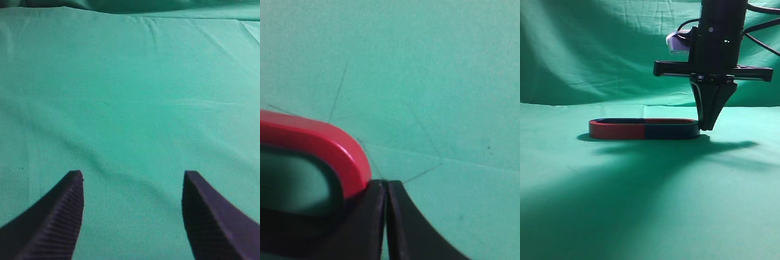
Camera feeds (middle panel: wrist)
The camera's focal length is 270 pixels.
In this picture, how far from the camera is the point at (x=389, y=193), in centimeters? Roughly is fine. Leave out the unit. 10
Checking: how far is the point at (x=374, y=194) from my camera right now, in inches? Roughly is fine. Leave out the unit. 4
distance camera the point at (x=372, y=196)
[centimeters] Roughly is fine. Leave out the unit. 10
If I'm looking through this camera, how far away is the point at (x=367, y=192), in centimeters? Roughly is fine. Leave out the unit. 10
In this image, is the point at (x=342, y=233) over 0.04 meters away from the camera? yes
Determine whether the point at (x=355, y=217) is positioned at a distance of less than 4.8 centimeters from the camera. no
